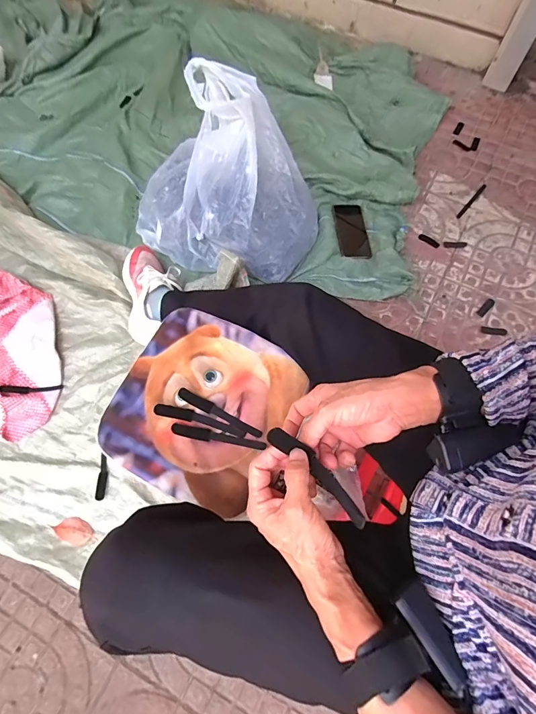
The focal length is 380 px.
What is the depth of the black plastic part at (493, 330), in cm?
86.5
